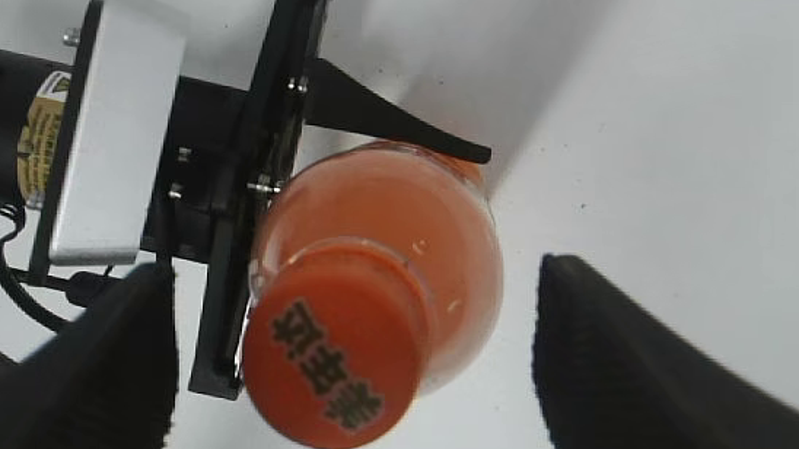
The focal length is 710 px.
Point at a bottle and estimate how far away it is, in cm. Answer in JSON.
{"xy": [376, 267], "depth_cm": 11.5}
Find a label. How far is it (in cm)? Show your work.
Position in the image: (45, 114)
Edges: (24, 199), (54, 71)
Size in pixels = √((54 − 24)² + (199 − 71)²) = 131 px
True size ≈ 4.7 cm
Distance = focal length × true size ÷ size in pixels = 710 × 4.7 ÷ 131 = 25.5 cm
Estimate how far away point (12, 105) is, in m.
0.250
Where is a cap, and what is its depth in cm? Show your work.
Position in the image: (334, 350)
Edges: (291, 438), (383, 253)
Size in pixels = √((383 − 291)² + (438 − 253)²) = 207 px
True size ≈ 3.2 cm
Distance = focal length × true size ÷ size in pixels = 710 × 3.2 ÷ 207 = 11.0 cm
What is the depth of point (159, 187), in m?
0.231
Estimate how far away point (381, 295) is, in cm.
11.0
